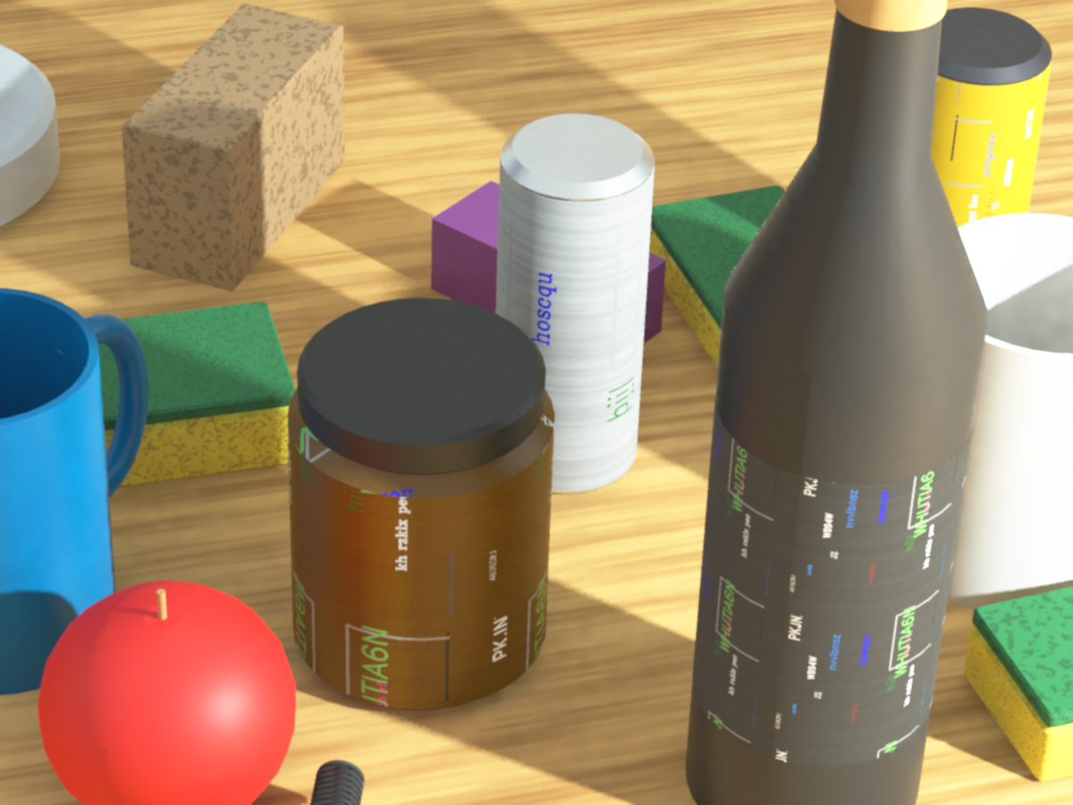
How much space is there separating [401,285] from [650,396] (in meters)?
0.120

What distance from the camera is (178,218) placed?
116.2cm

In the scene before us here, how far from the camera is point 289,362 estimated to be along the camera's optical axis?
3.728 ft

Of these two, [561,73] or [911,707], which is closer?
[911,707]

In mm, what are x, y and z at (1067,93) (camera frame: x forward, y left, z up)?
(1317, -236, 138)

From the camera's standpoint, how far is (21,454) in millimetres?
926

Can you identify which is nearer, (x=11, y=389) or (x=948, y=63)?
(x=11, y=389)

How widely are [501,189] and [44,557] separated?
0.662 ft

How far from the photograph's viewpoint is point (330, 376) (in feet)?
3.071

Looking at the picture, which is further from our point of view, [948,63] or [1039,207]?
[1039,207]

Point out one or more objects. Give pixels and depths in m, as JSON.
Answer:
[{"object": "can", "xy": [579, 282], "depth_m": 1.015}, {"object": "jar", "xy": [420, 503], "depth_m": 0.921}]

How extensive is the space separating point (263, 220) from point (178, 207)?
4.0 centimetres

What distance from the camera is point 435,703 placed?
3.188 feet

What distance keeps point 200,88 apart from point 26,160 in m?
0.083

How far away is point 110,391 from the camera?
41.83 inches

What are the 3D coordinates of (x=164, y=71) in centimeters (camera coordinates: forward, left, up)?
(131.0, 16.5, 14.7)

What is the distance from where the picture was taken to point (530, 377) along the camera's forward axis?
3.080ft

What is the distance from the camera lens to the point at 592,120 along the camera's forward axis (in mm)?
1028
